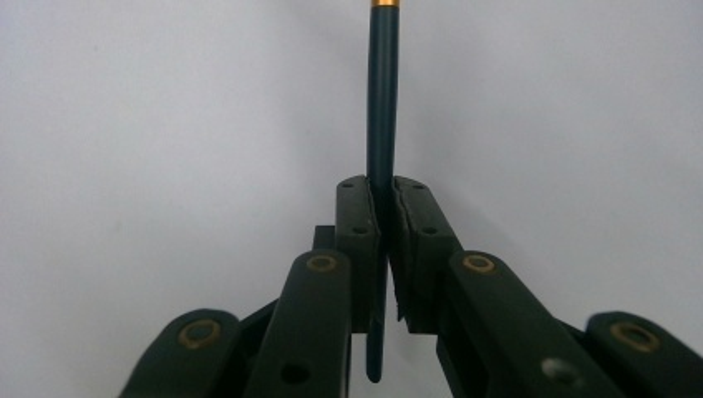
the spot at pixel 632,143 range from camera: 142 millimetres
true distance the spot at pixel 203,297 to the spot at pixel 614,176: 169 millimetres
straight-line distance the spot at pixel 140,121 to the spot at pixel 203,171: 33 millimetres
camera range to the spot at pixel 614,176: 141 millimetres
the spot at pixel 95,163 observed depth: 144 millimetres
